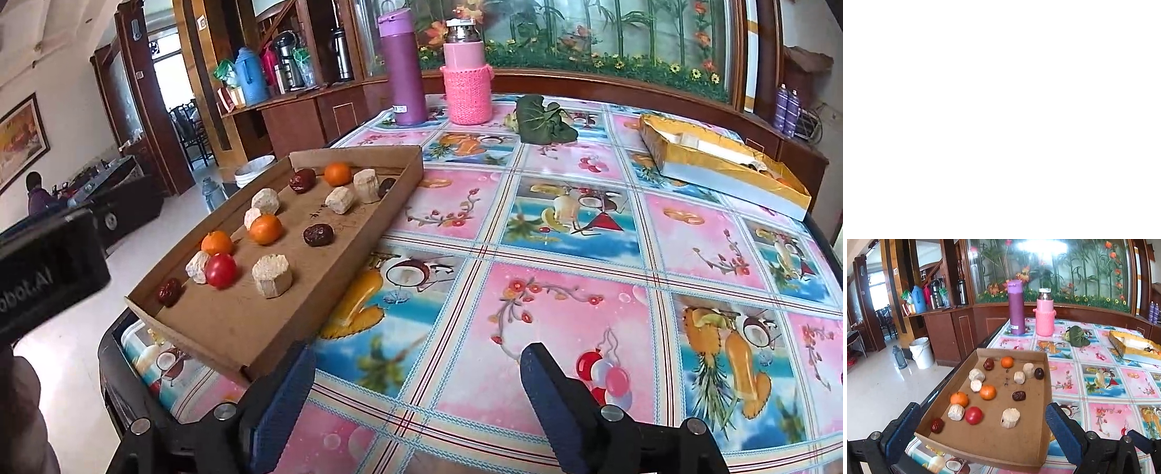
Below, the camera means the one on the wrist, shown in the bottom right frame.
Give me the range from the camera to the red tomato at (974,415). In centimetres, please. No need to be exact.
about 24 cm
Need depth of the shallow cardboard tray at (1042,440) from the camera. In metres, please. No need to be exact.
about 0.19 m
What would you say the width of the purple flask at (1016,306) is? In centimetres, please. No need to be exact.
about 6 cm
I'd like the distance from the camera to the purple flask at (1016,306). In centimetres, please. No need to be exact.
about 54 cm
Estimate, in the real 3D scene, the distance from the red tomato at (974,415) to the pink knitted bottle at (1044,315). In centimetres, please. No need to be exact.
about 45 cm
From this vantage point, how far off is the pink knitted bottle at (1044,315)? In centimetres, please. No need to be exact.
about 50 cm
